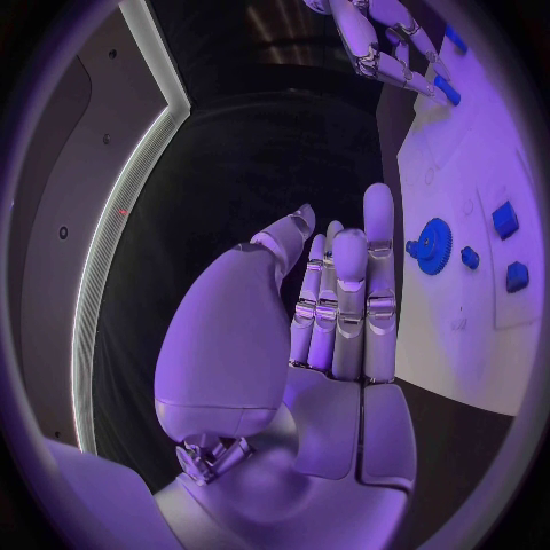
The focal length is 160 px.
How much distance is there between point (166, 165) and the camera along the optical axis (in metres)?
0.859

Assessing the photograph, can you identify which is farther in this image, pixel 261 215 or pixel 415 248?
pixel 261 215

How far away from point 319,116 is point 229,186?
1.944 ft

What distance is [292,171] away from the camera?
0.640m

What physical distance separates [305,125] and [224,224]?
0.605 metres

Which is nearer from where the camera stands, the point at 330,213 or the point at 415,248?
the point at 415,248

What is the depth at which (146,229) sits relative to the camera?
758mm

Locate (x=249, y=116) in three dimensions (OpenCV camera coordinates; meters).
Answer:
(-0.178, -0.810, 0.785)

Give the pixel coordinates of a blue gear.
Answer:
[433,245]

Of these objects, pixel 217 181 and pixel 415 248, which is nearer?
pixel 415 248

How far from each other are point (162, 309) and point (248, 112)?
106.8 cm

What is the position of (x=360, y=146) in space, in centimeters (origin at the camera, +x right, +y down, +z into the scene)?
(40.7, -50.6, 59.7)

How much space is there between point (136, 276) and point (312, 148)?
43.95 inches

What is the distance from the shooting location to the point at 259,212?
628mm

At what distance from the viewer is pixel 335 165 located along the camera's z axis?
23.85 inches

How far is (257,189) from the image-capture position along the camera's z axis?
2.141 ft

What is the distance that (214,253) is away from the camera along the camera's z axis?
627 millimetres

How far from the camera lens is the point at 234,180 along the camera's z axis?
0.688 metres
